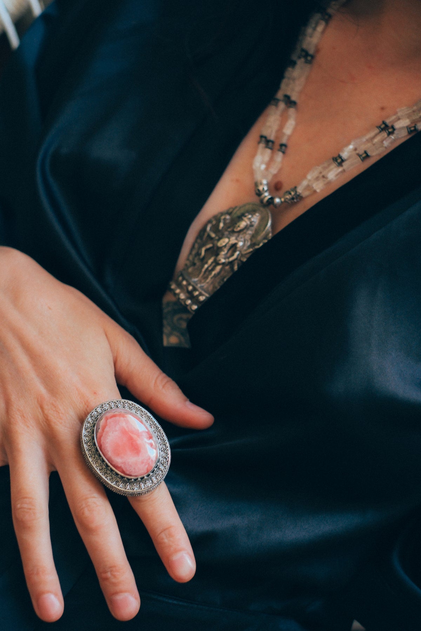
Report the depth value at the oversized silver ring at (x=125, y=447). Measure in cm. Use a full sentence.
The distance between the lens and the oversized silver ring at (x=125, y=447) is 20.5 cm.
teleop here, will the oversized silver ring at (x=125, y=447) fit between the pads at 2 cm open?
nope
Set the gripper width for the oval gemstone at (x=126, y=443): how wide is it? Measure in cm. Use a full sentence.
The oval gemstone at (x=126, y=443) is approximately 2.1 cm in width.
